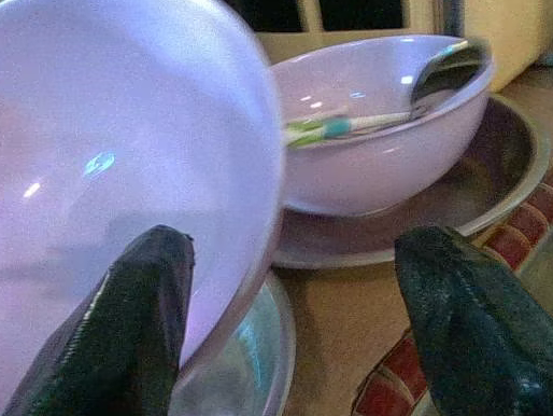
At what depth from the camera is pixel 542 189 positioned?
0.741 feet

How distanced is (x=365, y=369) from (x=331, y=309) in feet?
0.102

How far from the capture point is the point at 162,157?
0.498 feet

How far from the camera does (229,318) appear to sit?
0.097m

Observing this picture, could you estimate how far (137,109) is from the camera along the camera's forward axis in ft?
0.504

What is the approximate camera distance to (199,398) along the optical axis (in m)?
0.163

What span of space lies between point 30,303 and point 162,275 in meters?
0.104

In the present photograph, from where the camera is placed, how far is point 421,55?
10.02 inches

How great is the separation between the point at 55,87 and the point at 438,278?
0.477ft

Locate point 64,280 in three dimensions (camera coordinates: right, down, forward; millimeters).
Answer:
(-77, 26, 154)

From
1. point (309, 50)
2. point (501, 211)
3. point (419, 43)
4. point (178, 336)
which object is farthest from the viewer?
point (309, 50)

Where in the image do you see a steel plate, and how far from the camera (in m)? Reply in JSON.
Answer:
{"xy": [478, 176], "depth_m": 0.217}

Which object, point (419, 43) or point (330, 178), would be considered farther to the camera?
point (419, 43)

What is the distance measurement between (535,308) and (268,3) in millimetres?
332

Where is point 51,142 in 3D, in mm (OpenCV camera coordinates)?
(-85, -24, 161)

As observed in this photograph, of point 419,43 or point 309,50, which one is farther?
point 309,50

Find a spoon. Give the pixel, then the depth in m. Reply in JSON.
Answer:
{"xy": [451, 66], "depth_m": 0.229}

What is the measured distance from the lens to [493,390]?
0.062m

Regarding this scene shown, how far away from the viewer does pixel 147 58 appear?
144 mm
